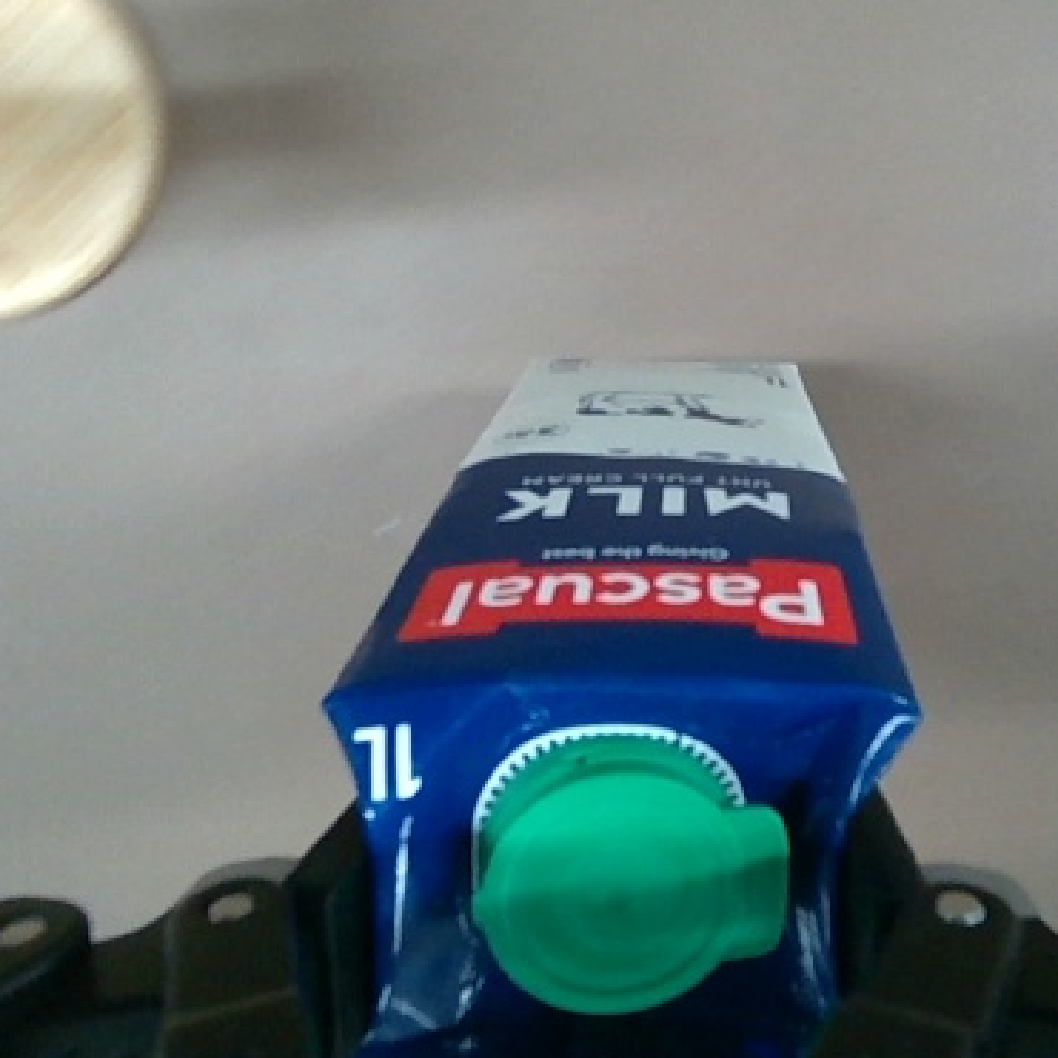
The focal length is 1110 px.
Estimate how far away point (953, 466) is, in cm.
38.0
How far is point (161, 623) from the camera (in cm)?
38.4
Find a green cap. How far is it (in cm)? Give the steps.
Pixel: (634, 882)
Opposite edges: (483, 875), (785, 875)
Apparent span = 785 - 483 = 302 px
Physical span ~ 3.2 cm
Distance = focal length * physical span / apparent span = 1110 * 3.2 / 302 = 11.8 cm
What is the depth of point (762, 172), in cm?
37.0
